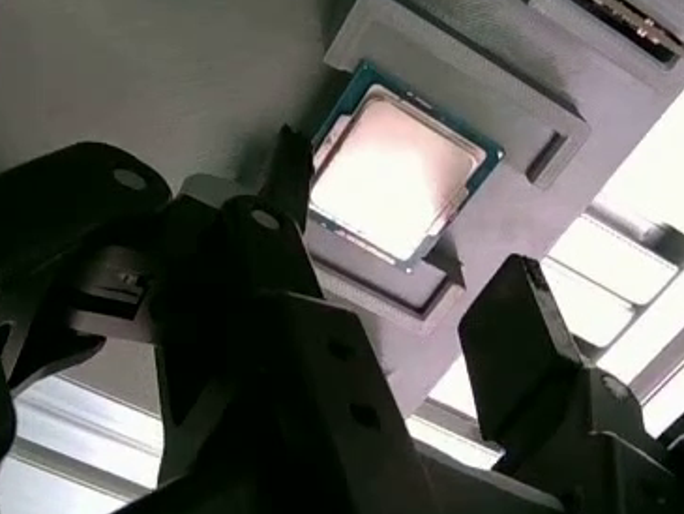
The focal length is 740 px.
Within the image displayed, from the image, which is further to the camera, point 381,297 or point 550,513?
point 381,297

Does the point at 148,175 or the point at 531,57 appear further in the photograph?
the point at 531,57

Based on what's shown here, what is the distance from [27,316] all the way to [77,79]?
89mm

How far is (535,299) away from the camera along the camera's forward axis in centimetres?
14.2

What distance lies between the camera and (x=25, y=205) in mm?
94

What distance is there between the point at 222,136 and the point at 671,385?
0.492 feet

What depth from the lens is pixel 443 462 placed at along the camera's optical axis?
87 mm

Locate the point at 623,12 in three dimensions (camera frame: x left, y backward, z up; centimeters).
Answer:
(-5.1, -13.4, 4.4)

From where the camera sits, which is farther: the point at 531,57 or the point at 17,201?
the point at 531,57

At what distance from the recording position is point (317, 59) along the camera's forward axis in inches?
6.51

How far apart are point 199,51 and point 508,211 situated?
0.269 ft

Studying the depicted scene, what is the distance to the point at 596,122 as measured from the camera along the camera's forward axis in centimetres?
17.1

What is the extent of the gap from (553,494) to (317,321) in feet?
0.14

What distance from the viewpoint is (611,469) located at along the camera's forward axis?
0.09m

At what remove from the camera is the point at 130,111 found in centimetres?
17.2

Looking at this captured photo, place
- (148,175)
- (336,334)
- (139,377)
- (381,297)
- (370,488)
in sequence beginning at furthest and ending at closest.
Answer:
1. (139,377)
2. (381,297)
3. (148,175)
4. (336,334)
5. (370,488)

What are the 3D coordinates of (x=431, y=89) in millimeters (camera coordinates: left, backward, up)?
(-19, -158, 36)

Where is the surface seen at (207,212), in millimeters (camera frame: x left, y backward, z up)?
(22, -120, 7)

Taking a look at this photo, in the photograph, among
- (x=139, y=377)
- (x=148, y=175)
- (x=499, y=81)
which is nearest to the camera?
(x=148, y=175)

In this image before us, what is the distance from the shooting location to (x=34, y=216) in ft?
0.30

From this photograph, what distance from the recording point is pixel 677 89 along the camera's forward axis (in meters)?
0.17

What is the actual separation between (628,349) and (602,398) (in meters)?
0.11

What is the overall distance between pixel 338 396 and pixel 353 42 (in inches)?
3.66
